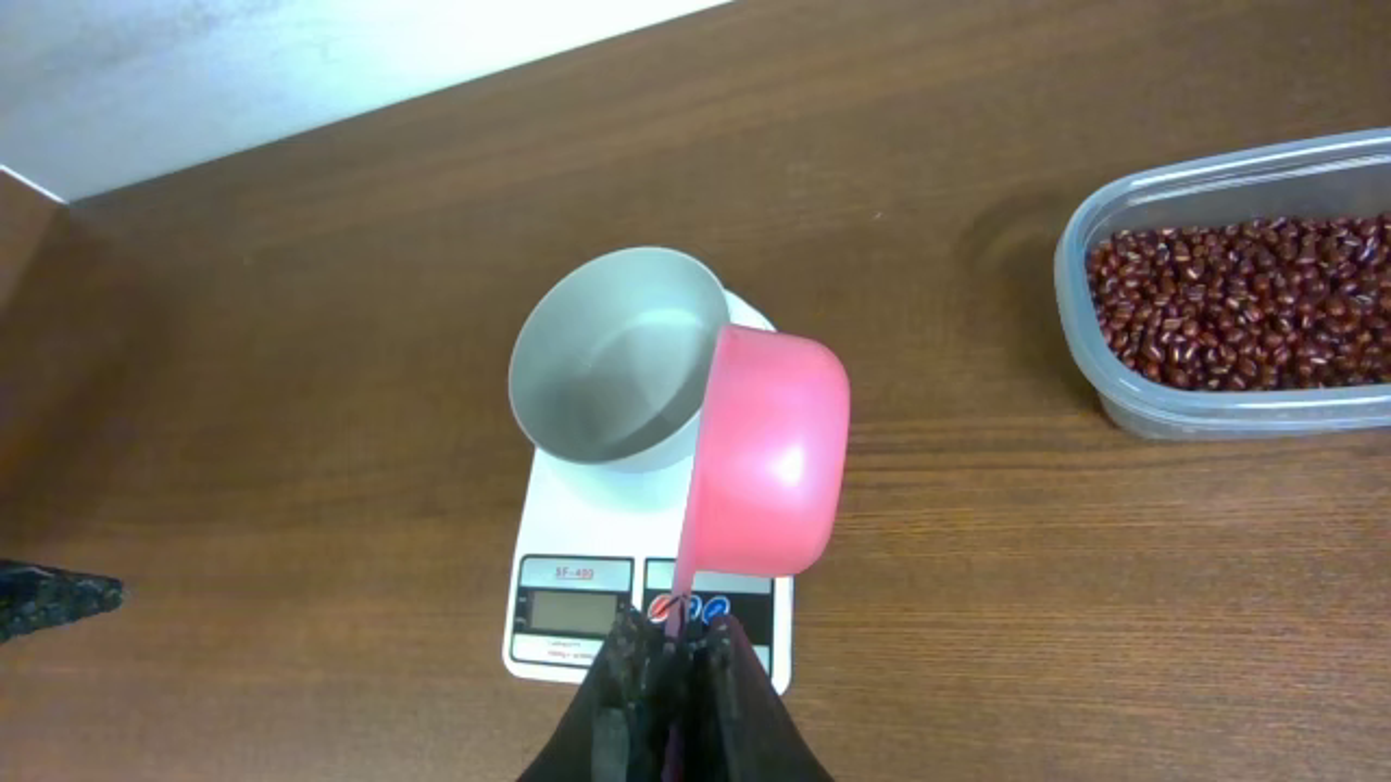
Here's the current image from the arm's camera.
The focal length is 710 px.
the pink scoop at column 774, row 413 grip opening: 2 centimetres
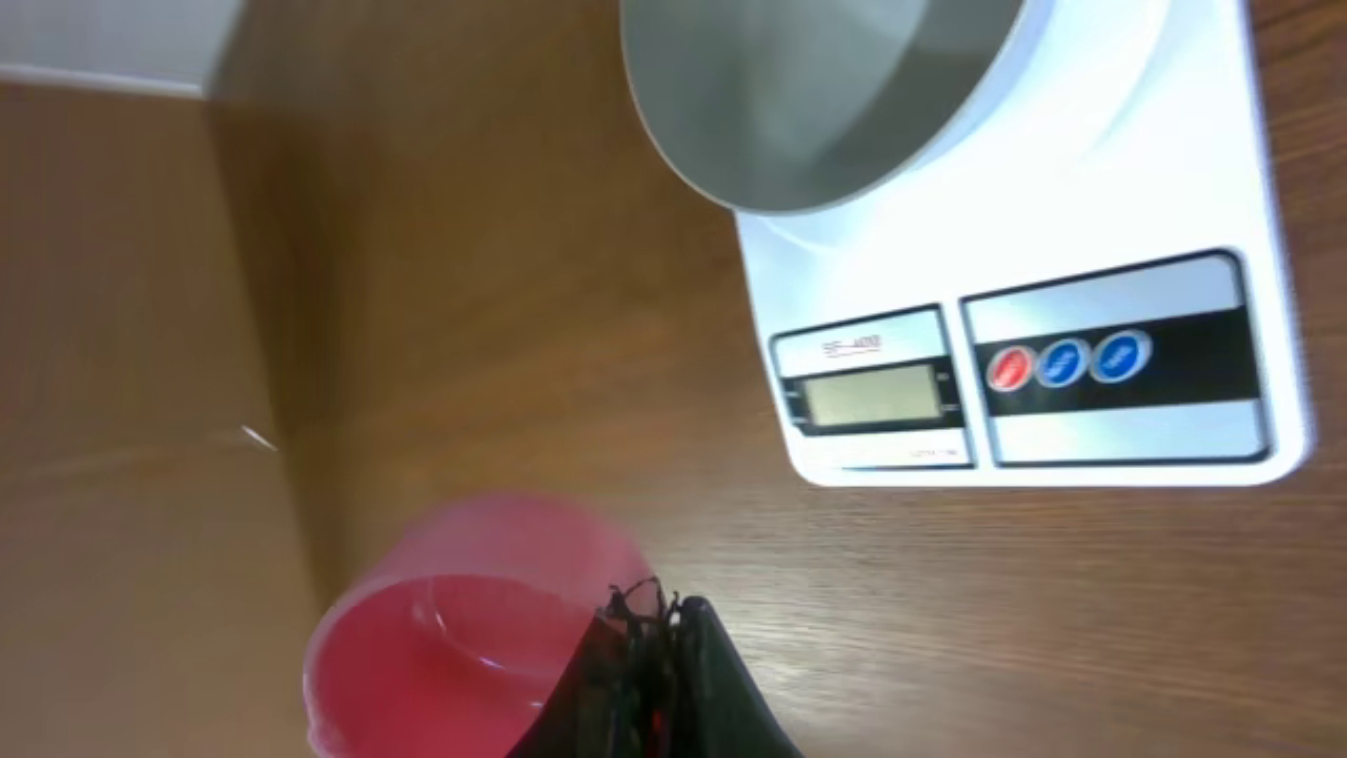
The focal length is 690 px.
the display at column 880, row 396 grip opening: 2 centimetres
